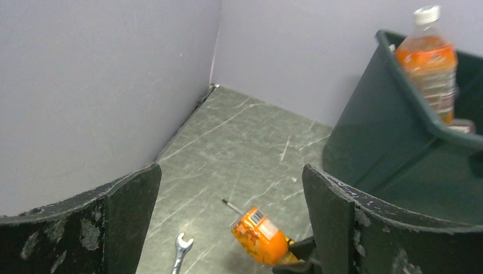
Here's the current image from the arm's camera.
the bottle seen at (426, 58) separation from fingertips (m) = 0.378
lateral move to align with the bin seen at (395, 153) (m) = right: 0.238
approach-axis distance from the fingertips to the bin seen at (395, 153) (m) = 0.137
